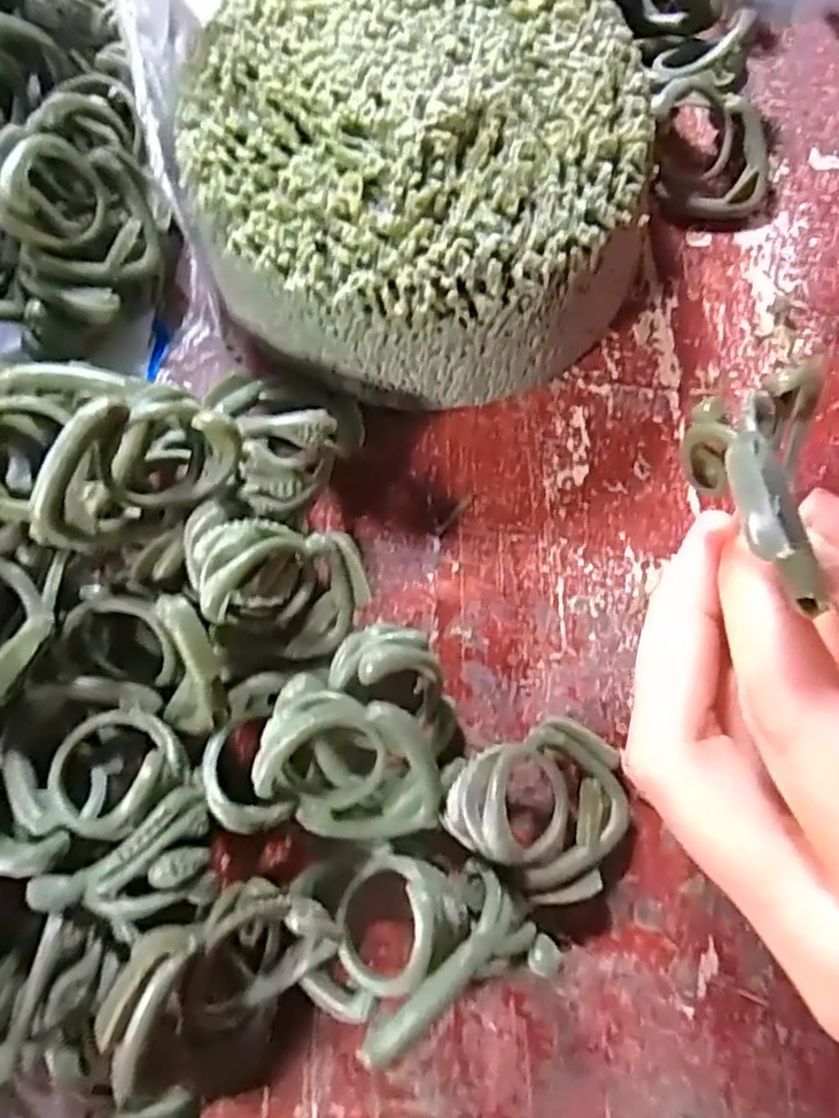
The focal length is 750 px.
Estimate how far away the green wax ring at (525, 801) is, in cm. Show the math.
Endpoints: (551, 719), (551, 909)
Physical size ≈ 3.9 cm
Size in the image = 909 - 719 = 190 px
Distance = focal length × physical size / size in the image = 750 × 3.9 / 190 = 15.4 cm
